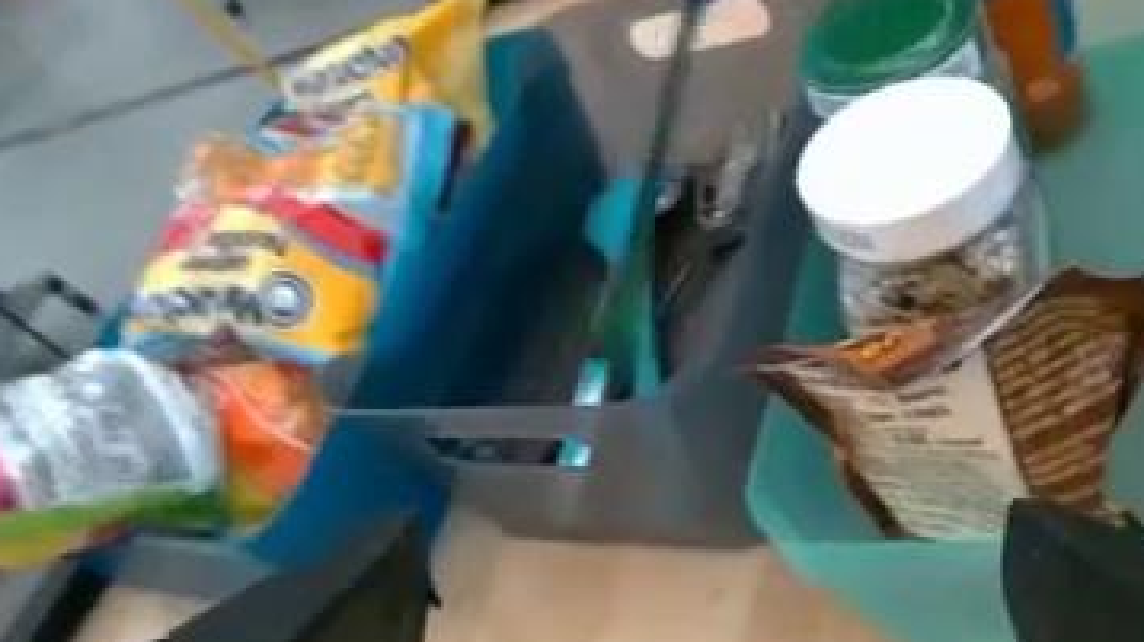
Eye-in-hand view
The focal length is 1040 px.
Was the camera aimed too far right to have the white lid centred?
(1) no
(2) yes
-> 1
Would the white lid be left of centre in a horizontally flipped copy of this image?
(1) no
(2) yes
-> 2
